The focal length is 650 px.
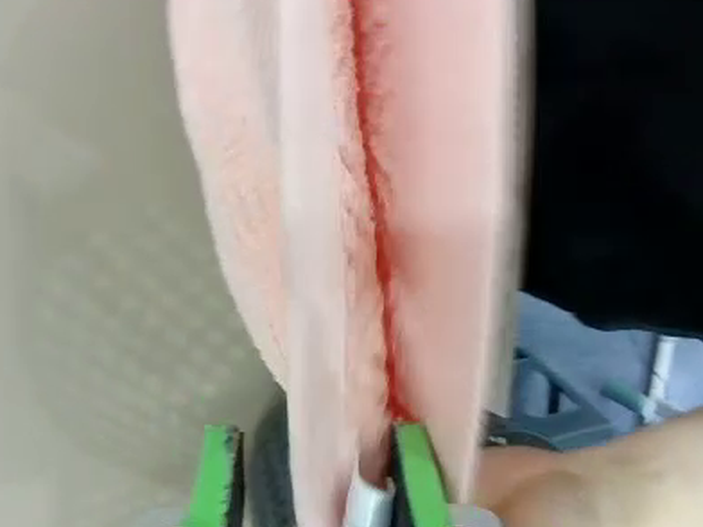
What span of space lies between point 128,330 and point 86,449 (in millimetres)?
112

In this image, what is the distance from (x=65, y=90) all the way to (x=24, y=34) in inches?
2.21

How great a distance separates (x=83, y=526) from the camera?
511 mm

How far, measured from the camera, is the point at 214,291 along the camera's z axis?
0.515m

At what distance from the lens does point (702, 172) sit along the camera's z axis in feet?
1.400

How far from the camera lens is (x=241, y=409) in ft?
1.775

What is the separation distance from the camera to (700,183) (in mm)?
429

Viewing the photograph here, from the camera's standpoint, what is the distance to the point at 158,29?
0.463m

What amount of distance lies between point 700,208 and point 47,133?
49.1 centimetres

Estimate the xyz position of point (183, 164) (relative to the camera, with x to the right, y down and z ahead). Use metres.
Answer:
(-0.129, -0.078, 0.488)

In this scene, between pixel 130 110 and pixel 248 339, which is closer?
pixel 130 110

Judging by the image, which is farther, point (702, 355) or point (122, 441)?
point (702, 355)

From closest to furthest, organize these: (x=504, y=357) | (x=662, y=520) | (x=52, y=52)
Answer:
(x=662, y=520) < (x=52, y=52) < (x=504, y=357)

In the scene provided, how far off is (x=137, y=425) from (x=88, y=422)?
41 mm

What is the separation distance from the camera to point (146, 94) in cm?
46.8

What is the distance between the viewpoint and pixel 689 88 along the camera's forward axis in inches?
16.75

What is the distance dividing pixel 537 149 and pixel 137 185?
36.6 centimetres

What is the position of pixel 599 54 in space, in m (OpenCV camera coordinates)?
(0.212, -0.177, 0.505)

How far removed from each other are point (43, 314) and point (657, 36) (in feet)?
1.734

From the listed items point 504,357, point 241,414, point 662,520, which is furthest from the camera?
point 504,357

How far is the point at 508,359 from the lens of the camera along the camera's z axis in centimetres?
64.0

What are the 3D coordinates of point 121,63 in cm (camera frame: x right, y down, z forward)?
(-17.2, -15.4, 45.7)

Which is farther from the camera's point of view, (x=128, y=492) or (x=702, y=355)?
(x=702, y=355)
